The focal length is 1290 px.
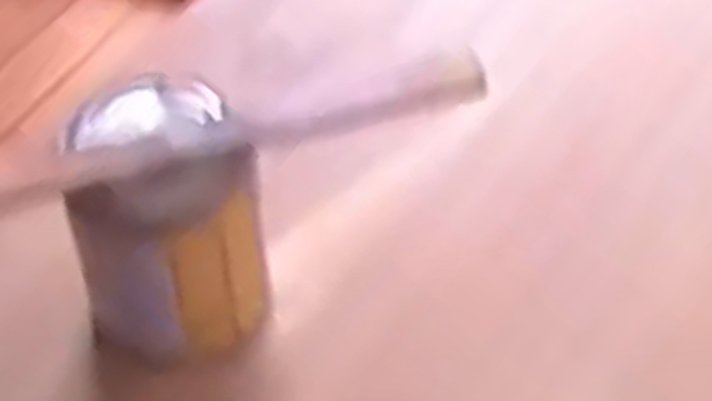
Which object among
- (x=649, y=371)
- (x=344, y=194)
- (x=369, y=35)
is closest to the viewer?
(x=649, y=371)

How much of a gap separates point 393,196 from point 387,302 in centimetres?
8.0

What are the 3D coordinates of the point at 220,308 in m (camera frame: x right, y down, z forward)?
(-0.075, 0.060, 0.731)

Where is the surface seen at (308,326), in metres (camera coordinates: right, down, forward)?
(-0.028, 0.073, 0.764)

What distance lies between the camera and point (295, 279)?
0.781 meters

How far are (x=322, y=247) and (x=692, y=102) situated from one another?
0.956ft

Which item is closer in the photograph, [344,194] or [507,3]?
[344,194]

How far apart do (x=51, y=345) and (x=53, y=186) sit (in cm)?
13.0

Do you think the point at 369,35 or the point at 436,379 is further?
the point at 369,35

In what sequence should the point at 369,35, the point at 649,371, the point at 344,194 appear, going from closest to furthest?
1. the point at 649,371
2. the point at 344,194
3. the point at 369,35

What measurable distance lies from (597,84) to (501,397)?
0.274m

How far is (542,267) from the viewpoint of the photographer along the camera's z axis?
79.5 centimetres

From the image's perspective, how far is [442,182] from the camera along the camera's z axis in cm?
83.7

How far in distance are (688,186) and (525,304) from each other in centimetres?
15.3

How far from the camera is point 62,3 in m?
1.655

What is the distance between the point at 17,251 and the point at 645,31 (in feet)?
1.551

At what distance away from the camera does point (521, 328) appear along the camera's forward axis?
2.511 ft

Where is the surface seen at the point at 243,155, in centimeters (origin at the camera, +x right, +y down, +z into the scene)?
(-5.9, -2.4, 68.2)

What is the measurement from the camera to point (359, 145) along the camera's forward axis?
845 millimetres

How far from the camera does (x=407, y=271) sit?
0.793m

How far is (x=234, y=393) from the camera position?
0.731 m

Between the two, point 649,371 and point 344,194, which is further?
point 344,194

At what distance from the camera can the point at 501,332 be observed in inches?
30.06
